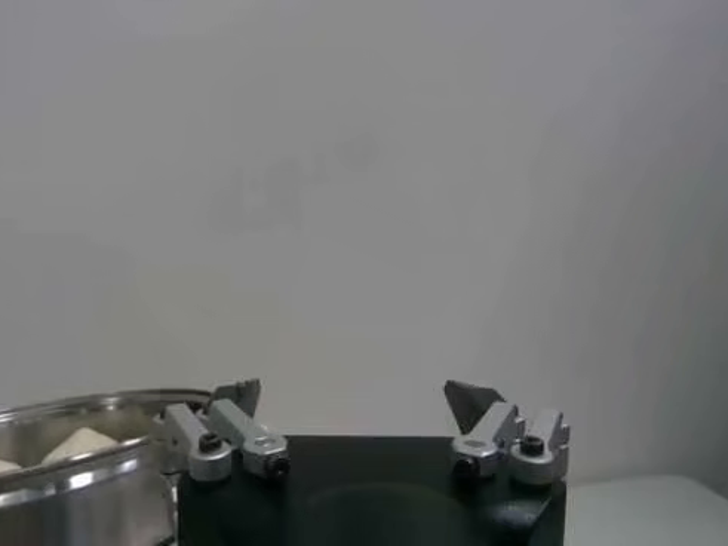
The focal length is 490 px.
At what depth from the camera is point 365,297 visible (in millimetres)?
557

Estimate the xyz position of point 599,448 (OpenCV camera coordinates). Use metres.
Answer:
(0.289, 0.216, 0.619)

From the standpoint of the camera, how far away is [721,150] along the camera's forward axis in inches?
23.58

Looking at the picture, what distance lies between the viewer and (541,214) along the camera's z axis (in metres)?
0.58

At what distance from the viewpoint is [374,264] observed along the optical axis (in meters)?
0.55

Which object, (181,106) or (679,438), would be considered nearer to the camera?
(181,106)

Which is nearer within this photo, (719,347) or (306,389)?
(306,389)

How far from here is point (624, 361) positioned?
613 mm

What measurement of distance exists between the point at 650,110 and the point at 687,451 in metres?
0.42

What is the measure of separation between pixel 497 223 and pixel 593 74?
196mm

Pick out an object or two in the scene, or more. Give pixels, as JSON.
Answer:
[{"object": "steamer", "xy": [0, 477]}]

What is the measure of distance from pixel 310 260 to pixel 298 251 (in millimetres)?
16

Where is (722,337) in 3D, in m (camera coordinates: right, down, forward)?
(0.437, 0.079, 0.626)

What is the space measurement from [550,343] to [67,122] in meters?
0.59

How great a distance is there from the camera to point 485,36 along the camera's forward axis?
0.55 m

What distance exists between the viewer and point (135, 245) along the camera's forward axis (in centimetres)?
51.2

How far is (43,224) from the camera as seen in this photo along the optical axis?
0.49m

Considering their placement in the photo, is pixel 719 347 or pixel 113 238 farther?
pixel 719 347
